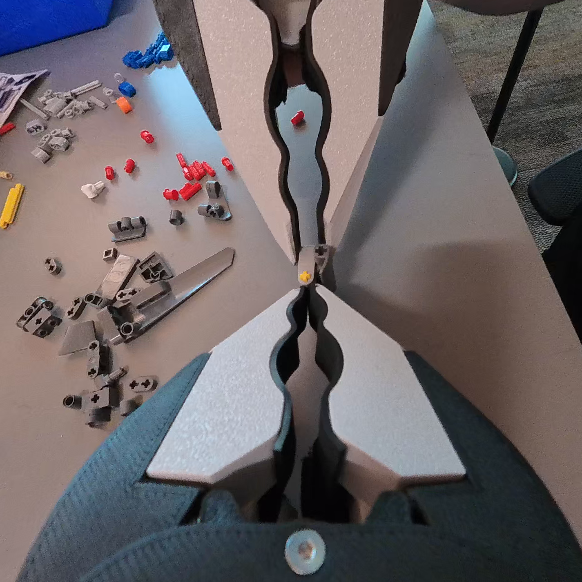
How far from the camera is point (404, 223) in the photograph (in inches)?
7.74

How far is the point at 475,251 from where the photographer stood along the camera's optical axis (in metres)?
0.177

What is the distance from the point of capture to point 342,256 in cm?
19.5

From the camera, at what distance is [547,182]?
34.9cm

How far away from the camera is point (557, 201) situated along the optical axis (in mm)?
335

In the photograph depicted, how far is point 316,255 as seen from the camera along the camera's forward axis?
0.153 meters

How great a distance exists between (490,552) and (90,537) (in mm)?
65

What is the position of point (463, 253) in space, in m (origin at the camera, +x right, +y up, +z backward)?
(0.095, 0.020, -0.179)

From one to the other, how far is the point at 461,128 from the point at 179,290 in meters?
0.209

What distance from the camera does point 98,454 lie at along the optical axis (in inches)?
2.62

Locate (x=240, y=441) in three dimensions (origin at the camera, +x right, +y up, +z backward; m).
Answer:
(-0.011, -0.032, -0.067)

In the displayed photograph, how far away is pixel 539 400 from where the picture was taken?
0.135 meters

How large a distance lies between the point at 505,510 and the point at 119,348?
0.665ft

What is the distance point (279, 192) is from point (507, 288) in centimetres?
12.4

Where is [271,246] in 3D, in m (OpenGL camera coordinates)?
(-0.012, 0.026, -0.211)

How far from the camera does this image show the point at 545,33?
1.381 metres
